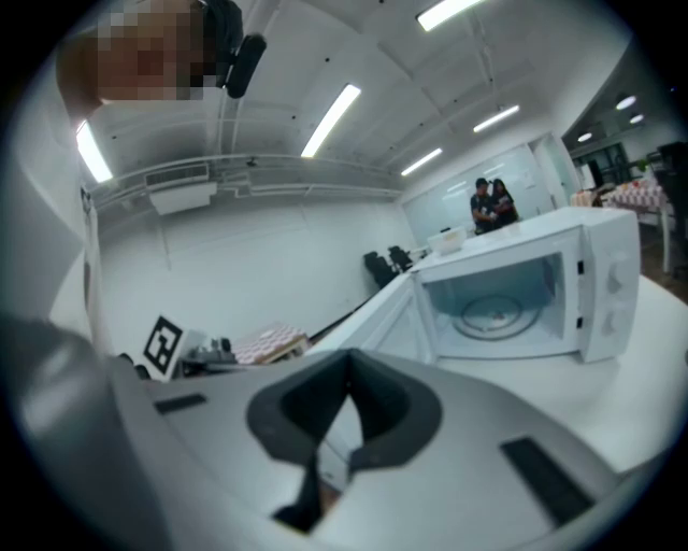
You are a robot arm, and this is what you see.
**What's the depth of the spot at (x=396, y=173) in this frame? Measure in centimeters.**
429.1 cm.

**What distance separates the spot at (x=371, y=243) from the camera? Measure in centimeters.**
435.4 cm.

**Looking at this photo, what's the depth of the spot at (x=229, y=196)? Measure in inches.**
100.4 in.

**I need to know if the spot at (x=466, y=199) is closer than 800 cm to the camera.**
Yes.

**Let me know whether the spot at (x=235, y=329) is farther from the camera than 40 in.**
Yes.

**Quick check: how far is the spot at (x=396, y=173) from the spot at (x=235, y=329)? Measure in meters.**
5.414 m.

